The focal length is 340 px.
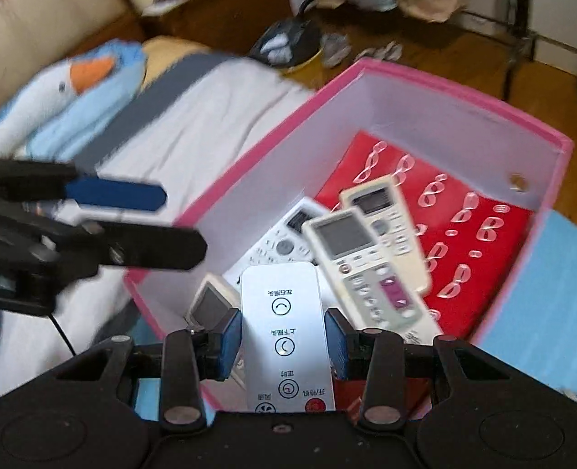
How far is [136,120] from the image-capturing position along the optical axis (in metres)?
0.58

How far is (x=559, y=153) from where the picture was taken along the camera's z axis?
0.19 metres

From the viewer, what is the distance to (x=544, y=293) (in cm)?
23.6

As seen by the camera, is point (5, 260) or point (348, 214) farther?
point (348, 214)

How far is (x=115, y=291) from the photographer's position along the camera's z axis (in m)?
0.36

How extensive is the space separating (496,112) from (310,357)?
23.8 centimetres

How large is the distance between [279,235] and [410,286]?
0.14 metres

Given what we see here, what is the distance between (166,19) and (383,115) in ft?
2.47

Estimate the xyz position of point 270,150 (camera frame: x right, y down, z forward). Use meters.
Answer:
(-0.015, -0.070, 0.279)

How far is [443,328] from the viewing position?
227 millimetres

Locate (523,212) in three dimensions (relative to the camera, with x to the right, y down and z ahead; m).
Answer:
(0.211, -0.021, 0.251)

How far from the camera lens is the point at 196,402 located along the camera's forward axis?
62mm

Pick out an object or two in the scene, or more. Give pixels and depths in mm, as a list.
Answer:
- stuffed goose (58, 94): 566 mm
- pink box (268, 138): 271 mm
- flat white remote (282, 312): 143 mm

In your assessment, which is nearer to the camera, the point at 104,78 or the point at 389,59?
the point at 104,78

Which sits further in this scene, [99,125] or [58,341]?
[99,125]

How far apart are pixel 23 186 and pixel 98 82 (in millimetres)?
625

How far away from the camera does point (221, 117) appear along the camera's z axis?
499mm

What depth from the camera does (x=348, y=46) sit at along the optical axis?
1234 mm
